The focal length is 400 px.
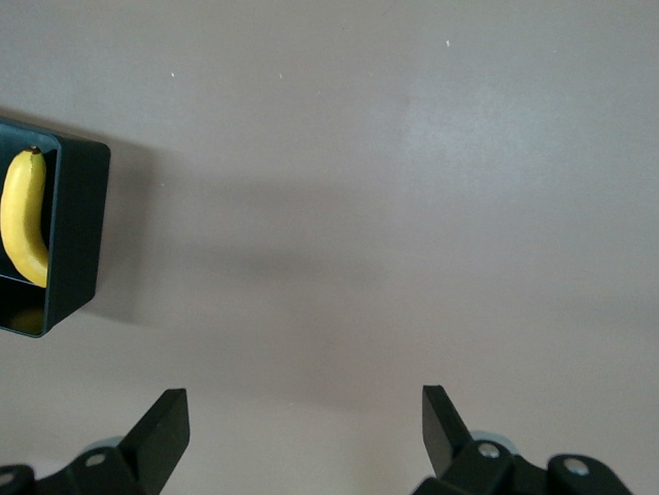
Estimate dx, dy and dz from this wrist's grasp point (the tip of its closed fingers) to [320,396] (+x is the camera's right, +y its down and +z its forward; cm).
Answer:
(-0.5, 15.0, 40.2)

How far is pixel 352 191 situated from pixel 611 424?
0.474 metres

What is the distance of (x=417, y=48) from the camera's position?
0.456 meters

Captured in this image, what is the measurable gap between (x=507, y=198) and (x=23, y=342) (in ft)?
2.334

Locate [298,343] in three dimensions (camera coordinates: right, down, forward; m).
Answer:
(-0.047, 0.131, 0.551)

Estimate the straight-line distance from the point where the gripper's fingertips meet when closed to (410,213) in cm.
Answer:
36.7

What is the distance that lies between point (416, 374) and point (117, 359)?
0.432m

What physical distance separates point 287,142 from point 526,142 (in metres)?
0.286

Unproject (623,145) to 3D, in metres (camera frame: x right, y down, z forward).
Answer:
(0.340, -0.120, 0.461)

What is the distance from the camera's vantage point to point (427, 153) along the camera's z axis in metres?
0.481

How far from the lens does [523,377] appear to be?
21.05 inches

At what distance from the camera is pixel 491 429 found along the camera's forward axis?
0.555 metres

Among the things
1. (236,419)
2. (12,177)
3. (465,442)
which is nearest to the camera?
(465,442)

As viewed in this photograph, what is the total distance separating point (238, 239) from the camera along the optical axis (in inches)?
20.66

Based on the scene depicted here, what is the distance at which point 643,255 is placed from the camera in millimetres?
487

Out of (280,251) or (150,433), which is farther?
(280,251)

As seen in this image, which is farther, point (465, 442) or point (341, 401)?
point (341, 401)

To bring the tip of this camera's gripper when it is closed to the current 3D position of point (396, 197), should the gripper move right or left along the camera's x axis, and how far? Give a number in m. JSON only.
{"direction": "right", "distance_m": 0.091}

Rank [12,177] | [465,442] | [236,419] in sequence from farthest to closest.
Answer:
[236,419], [12,177], [465,442]

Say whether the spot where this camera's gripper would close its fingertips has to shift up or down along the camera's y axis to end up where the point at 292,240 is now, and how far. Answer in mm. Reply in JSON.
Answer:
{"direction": "up", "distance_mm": 71}

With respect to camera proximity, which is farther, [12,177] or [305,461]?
[305,461]

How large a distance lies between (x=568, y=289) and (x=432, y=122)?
27.3cm

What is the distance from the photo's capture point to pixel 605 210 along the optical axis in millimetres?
479

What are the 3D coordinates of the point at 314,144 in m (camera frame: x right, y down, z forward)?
(-0.021, -0.128, 0.489)

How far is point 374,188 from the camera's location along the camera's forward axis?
0.495 meters

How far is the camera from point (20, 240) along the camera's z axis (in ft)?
1.657

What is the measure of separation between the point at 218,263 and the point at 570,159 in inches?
18.02
